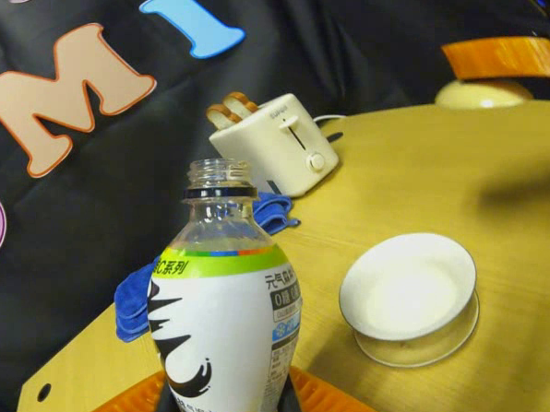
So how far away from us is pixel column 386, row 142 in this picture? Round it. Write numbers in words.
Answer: Forty-nine centimetres
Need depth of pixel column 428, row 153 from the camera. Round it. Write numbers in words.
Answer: Thirty-eight centimetres
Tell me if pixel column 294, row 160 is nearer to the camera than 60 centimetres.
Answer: Yes
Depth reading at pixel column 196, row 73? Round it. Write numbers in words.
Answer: Sixty-three centimetres
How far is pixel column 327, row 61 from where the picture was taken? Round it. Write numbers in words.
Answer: Seventy-one centimetres
